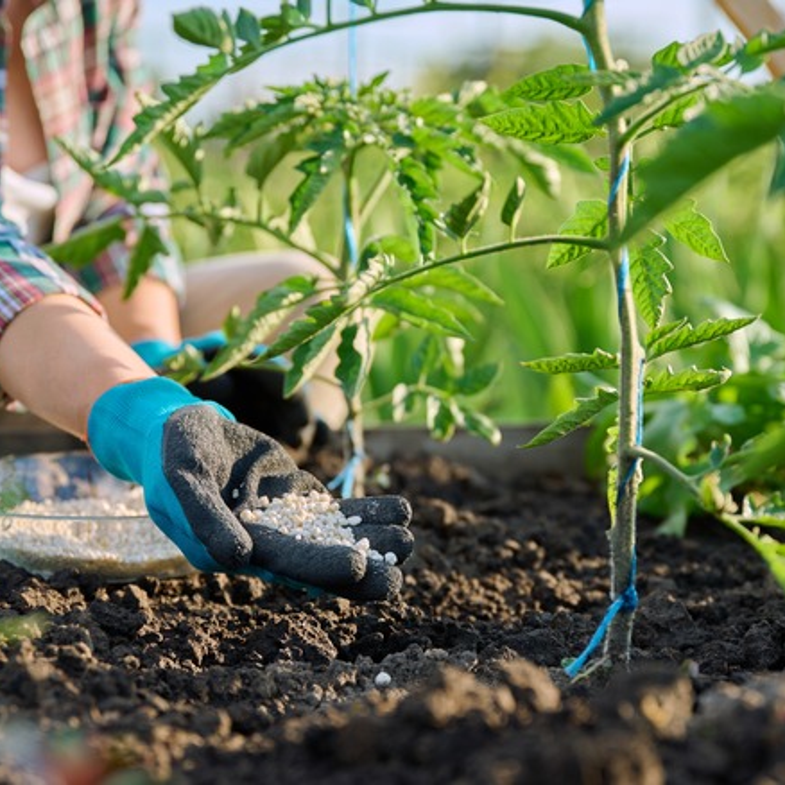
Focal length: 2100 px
The Euclidean distance from the metal bowl at (x=51, y=517) to the gardening glove at (x=228, y=486) measures 0.13m.
Between the teal glove cuff at (x=135, y=422) and the green leaf at (x=707, y=151), the distance is 0.48m.
